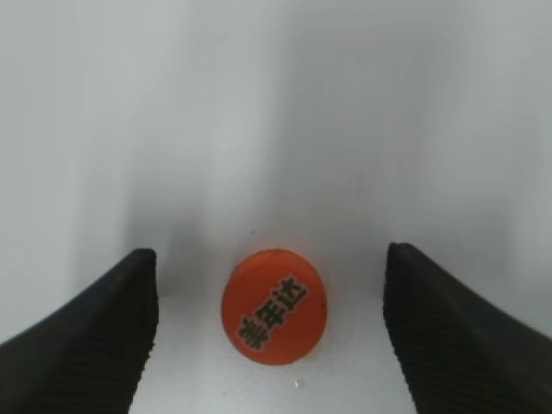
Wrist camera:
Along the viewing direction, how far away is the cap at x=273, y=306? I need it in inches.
4.3 inches

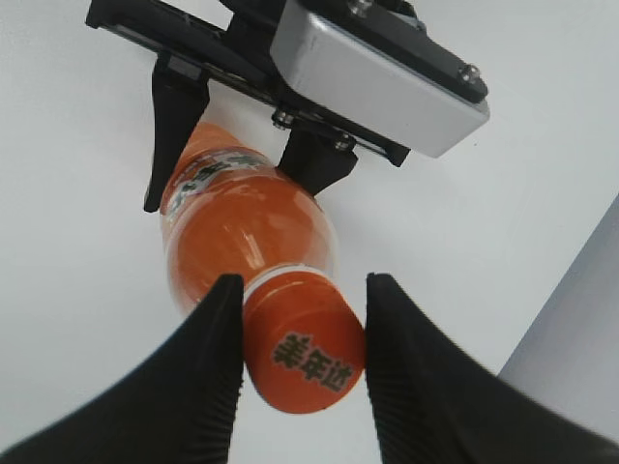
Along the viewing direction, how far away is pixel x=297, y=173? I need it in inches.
9.5 inches

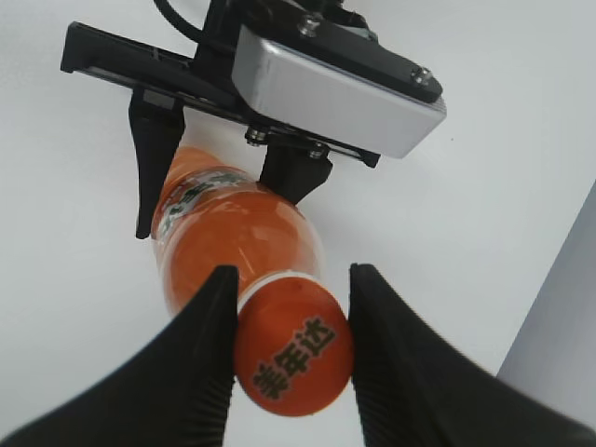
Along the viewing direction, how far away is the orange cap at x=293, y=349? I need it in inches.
4.0 inches

